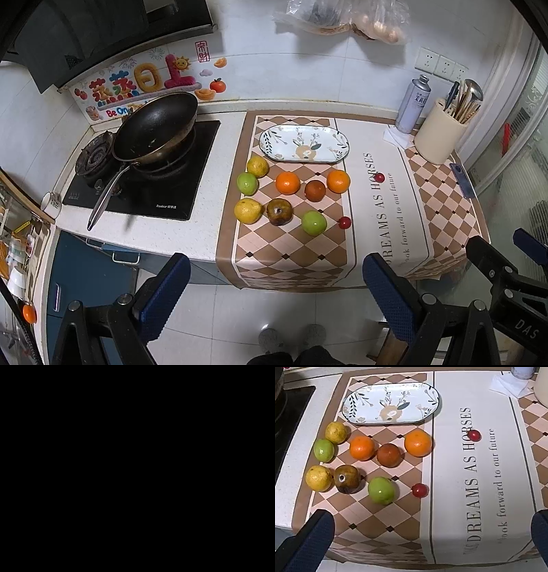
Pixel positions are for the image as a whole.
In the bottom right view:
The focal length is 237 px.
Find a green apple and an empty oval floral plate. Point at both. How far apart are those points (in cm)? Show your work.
Green apple: pixel (382, 490), depth: about 47.5 cm
Empty oval floral plate: pixel (391, 404), depth: about 67.3 cm
Gap across the image: about 20.9 cm
Depth gap = 67.3 - 47.5 = 19.8 cm
Total distance = sqrt(gap across the image^2 + depth gap^2) = sqrt(20.9^2 + 19.8^2) = 28.8 cm
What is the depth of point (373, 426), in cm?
63.8
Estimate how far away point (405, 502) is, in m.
0.502
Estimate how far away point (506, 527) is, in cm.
45.5
